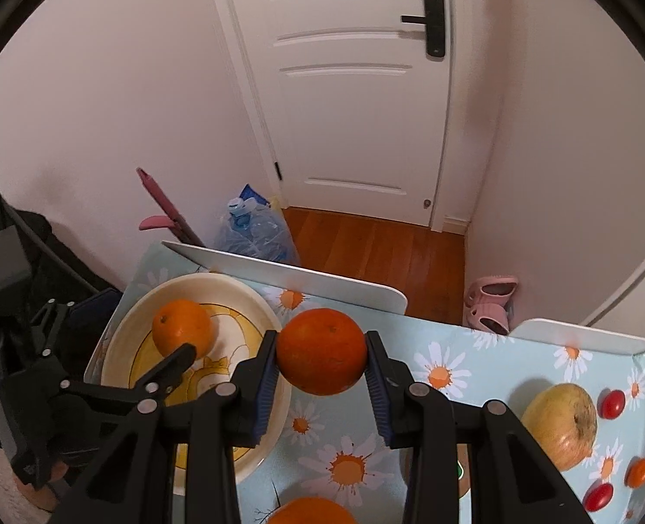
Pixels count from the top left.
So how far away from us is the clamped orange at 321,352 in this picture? Around 3.7 inches.
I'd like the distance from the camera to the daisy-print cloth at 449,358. Approximately 7.5 inches.
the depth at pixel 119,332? 8.2 inches or so.
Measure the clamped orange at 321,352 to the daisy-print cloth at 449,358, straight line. ~5.8 inches
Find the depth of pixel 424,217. It's roughly 47.7 inches from the lens.
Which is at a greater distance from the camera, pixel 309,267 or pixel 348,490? Farther: pixel 309,267
